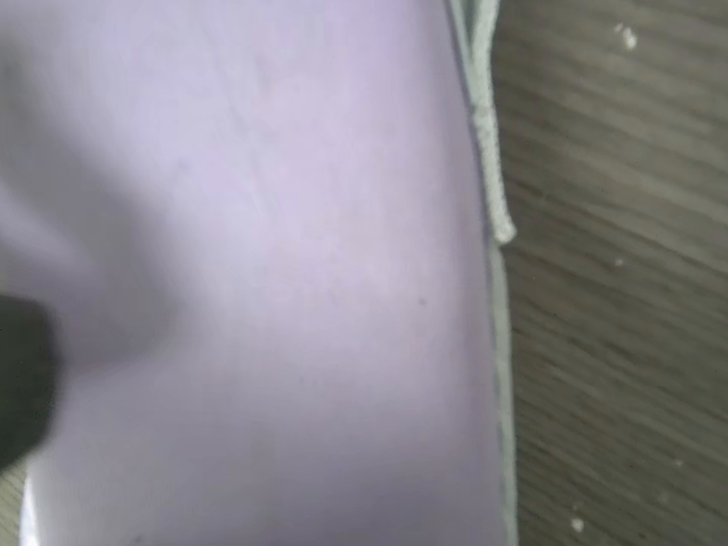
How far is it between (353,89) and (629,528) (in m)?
0.090

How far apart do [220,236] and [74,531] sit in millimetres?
43

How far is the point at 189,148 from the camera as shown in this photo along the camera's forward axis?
64mm

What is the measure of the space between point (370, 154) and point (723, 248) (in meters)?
0.066

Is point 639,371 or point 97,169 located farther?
point 639,371

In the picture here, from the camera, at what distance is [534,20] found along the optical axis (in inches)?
3.87

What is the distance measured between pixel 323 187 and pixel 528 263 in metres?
0.052

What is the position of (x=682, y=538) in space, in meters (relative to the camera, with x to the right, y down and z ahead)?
(0.057, 0.045, 0.097)

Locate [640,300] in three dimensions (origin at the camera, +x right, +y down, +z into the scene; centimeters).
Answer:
(4.8, 0.5, 9.7)

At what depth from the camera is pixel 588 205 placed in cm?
9.8

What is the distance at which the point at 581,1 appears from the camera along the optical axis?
3.80 inches

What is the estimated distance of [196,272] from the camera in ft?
0.209

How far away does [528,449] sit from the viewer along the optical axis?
0.103 m

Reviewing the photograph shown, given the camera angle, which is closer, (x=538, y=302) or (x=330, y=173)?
(x=330, y=173)

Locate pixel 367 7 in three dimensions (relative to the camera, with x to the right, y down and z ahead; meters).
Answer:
(0.000, -0.030, 0.066)

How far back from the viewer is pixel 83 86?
65mm

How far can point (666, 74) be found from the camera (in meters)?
0.094

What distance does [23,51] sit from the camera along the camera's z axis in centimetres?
6.5

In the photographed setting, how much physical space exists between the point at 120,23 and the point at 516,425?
0.093 metres

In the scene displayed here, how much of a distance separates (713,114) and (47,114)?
0.336 feet

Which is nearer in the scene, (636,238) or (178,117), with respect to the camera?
(178,117)
